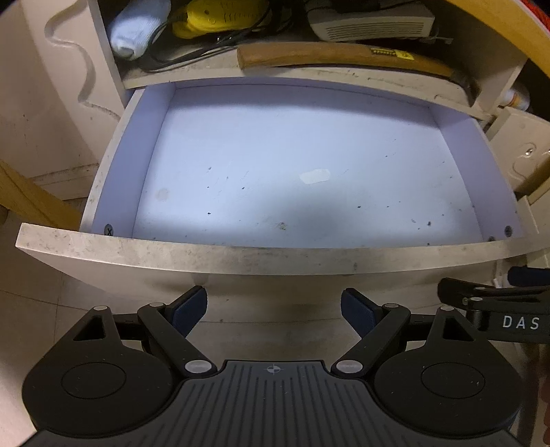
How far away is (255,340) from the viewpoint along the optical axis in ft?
0.907

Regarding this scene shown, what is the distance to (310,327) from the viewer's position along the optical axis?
0.286 m

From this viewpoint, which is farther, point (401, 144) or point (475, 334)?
point (401, 144)

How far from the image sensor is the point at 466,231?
0.793ft

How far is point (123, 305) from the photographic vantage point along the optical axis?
278 millimetres

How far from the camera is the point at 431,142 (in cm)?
29.5

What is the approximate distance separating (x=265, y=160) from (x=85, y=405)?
0.251 meters

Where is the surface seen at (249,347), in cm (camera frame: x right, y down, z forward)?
(-2.6, 13.2, 27.3)

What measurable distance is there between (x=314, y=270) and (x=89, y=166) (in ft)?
1.128

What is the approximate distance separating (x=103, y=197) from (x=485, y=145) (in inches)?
15.94

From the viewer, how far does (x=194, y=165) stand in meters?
0.251

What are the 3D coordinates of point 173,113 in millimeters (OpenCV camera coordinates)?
(-124, -149, 282)

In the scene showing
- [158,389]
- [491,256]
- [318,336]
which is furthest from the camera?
[318,336]

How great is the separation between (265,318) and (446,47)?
456 millimetres

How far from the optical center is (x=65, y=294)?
0.910ft

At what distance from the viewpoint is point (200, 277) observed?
0.122 m

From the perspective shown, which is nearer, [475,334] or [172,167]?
[475,334]

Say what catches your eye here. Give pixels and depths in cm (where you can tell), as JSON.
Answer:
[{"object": "wooden handle", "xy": [343, 58], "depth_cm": 19.7}, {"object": "grey box", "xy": [371, 24], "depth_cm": 19.8}, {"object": "white sock", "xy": [137, 27]}, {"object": "drawer", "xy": [240, 256], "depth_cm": 12.2}]
